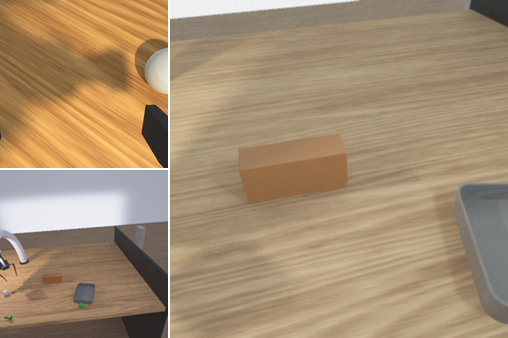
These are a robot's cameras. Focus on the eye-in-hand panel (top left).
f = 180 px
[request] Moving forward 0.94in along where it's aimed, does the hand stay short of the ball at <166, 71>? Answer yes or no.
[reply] yes
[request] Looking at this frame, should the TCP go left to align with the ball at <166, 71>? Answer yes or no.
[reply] no
